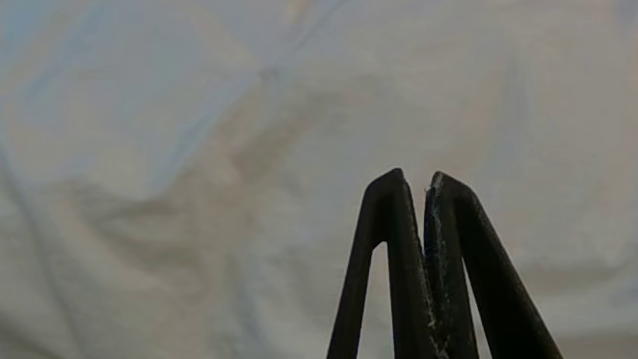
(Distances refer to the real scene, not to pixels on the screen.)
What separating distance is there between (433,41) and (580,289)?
0.20m

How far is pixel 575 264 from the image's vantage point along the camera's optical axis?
1.210 feet

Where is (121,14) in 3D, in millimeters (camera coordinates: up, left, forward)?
(128, 153, 512)

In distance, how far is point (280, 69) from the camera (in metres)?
0.45

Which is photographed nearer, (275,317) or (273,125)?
(275,317)

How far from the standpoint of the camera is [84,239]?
0.39 meters

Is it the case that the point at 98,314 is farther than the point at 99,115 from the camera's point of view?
No

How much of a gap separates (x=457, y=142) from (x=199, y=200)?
175mm

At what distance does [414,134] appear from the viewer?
0.41 metres

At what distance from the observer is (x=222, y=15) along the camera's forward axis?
0.50 metres

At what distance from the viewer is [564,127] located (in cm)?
39.8

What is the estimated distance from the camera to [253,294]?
1.291 feet

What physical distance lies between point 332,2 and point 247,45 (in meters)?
0.08

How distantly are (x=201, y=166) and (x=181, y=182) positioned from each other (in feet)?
0.06

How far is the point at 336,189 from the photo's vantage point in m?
0.41

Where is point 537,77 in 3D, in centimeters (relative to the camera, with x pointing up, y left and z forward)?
(6.9, -14.9, 41.6)

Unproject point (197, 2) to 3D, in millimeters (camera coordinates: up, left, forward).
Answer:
(141, 97, 520)

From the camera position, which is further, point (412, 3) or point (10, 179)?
point (412, 3)

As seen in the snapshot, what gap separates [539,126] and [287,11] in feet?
0.72

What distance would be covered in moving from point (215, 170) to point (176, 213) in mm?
38

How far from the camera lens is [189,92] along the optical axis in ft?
1.50
